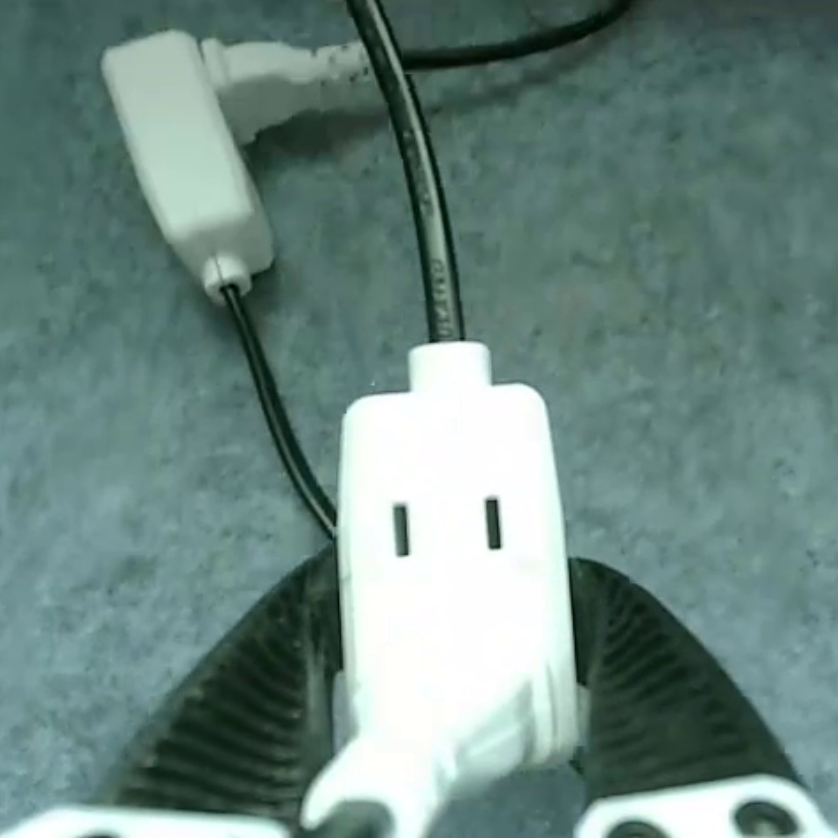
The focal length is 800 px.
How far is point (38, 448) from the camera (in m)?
0.19
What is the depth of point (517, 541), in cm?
10.4
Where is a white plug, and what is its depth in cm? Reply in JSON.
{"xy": [455, 586], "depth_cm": 10.3}
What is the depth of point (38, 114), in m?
0.21
